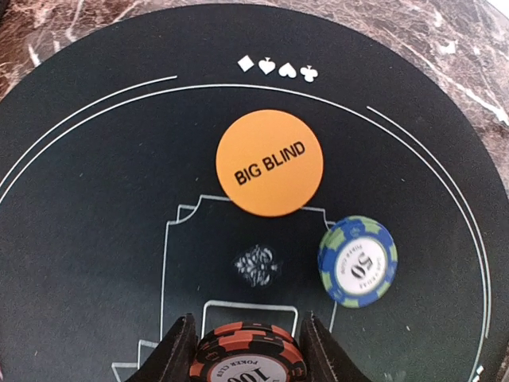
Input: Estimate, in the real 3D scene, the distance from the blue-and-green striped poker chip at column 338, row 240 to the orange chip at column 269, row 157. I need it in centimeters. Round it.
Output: approx 5 centimeters
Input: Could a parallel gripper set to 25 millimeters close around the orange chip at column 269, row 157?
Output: No
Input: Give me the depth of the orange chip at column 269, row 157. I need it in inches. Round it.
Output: Depth: 5 inches.
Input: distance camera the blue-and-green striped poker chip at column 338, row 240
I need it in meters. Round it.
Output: 0.11 meters.
